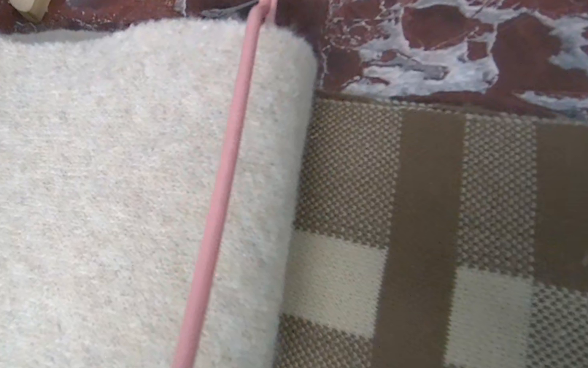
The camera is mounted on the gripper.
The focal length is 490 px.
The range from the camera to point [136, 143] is 18 cm.
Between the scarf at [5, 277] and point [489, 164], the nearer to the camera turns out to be the scarf at [5, 277].
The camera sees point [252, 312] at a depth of 18 cm.
